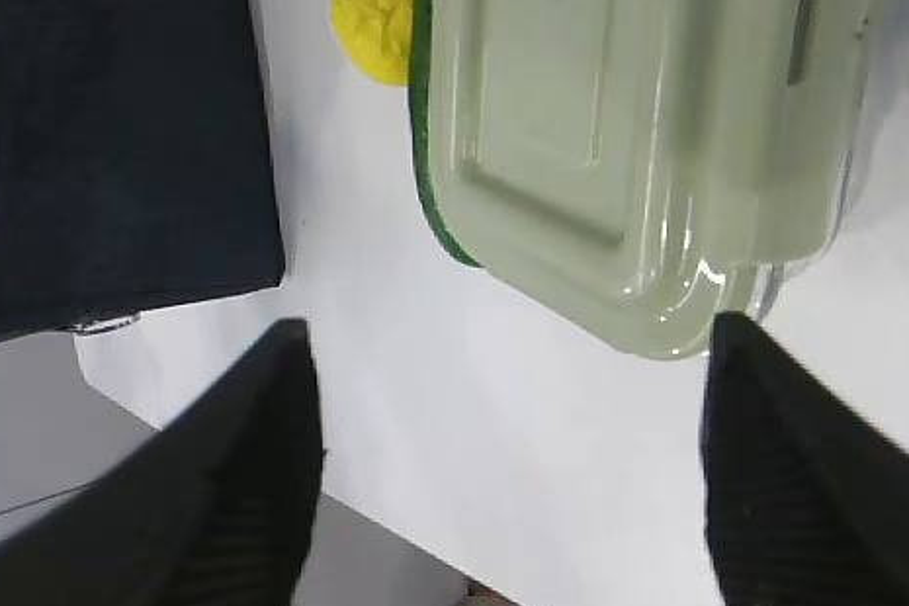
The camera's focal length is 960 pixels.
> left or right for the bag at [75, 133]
Left
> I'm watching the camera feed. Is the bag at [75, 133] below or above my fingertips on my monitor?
Above
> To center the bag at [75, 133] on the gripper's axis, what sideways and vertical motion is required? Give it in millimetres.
Left by 170 mm, down by 74 mm
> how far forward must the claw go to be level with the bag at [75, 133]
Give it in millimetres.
Approximately 273 mm
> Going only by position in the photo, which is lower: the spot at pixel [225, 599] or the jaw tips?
The spot at pixel [225, 599]
